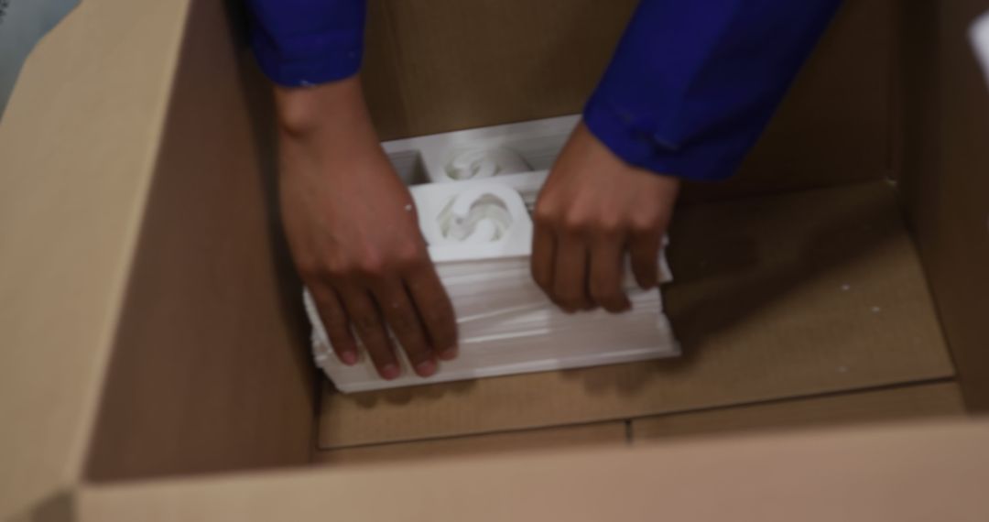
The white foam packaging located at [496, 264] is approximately 23.2 cm in width.
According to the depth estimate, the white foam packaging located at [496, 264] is 85.7 cm from the camera.
